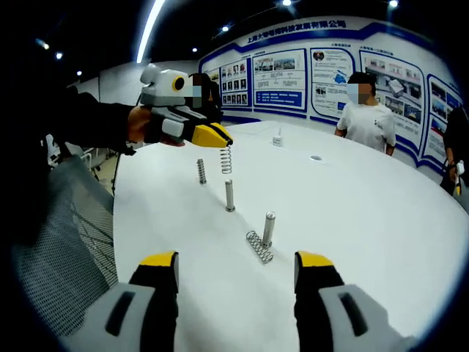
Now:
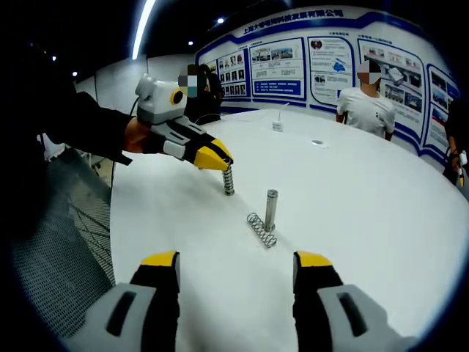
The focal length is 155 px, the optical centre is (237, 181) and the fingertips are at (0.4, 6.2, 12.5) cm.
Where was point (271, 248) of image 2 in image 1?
[268, 263]
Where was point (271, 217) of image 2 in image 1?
[268, 236]
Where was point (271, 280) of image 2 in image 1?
[267, 293]
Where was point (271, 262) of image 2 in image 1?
[267, 277]
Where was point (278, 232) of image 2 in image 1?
[275, 248]
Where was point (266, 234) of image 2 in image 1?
[263, 251]
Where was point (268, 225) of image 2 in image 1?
[266, 242]
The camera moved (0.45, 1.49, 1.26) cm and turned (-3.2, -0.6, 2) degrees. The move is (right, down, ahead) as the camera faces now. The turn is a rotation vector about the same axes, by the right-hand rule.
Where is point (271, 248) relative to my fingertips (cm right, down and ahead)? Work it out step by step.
Same point in image 1: (268, 263)
Lens distortion: too large to triangulate
Estimated depth ≈ 16.6 cm
Right of the camera ≈ 4.0 cm
Down from the camera ≈ 7.8 cm
Offset = (right, down, depth) − fingertips = (4.0, 7.8, 16.6) − (0.4, 6.2, 12.5) = (3.6, 1.6, 4.1) cm
Would the fingertips close on that exact spot? no
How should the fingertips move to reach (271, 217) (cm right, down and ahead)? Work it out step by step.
Same point in image 1: (268, 236)
Lens distortion: small
With the camera's turn undone = (268, 236) rotated by (3.2, 0.6, -2) degrees = (271, 225)
Shift in y = 225 − 217 = 8 px, too small to triangulate
Estimated depth ≈ 17.6 cm
Right of the camera ≈ 4.0 cm
Down from the camera ≈ 4.3 cm
Offset = (right, down, depth) − fingertips = (4.0, 4.3, 17.6) − (0.4, 6.2, 12.5) = (3.6, -1.9, 5.1) cm
Would the fingertips close on that exact spot? no
